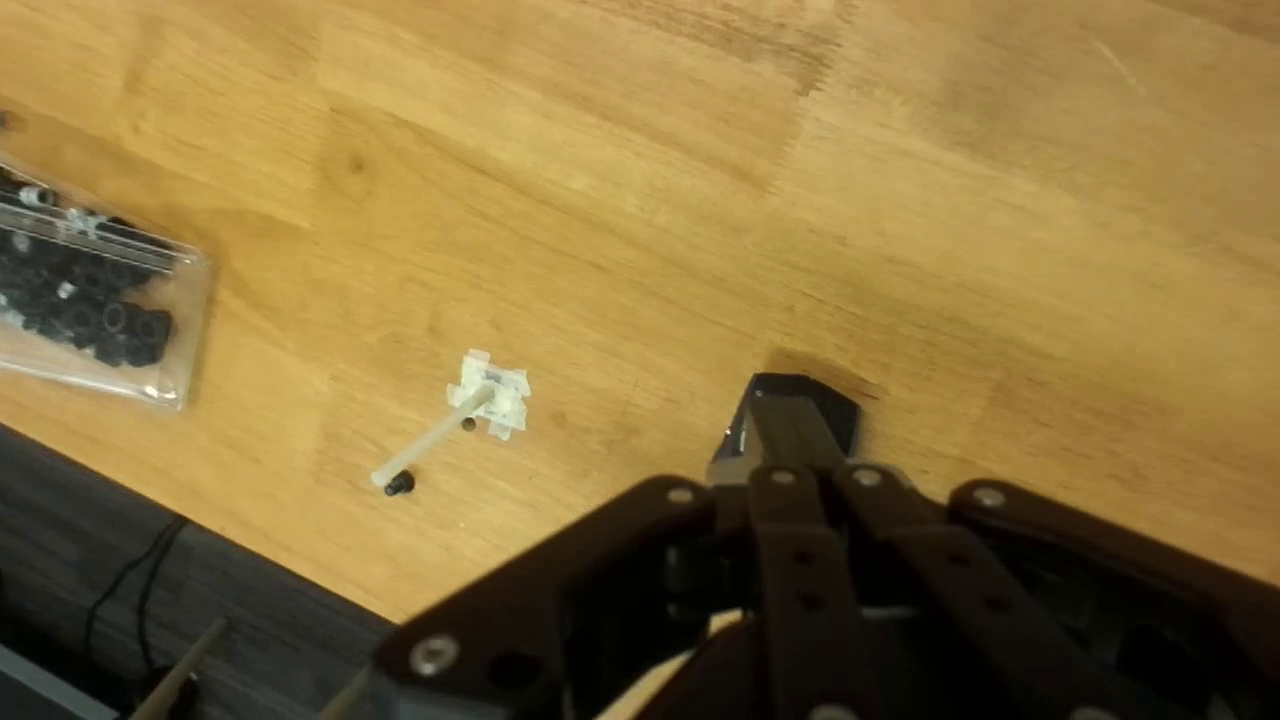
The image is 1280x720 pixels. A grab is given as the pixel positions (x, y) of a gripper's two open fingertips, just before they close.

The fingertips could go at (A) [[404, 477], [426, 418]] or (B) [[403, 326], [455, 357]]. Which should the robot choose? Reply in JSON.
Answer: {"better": "A", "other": "misses"}

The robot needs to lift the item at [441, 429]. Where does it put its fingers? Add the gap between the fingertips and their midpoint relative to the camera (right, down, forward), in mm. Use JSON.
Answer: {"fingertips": [[395, 428], [444, 459]], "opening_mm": 28, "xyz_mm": [-106, 38, 349]}

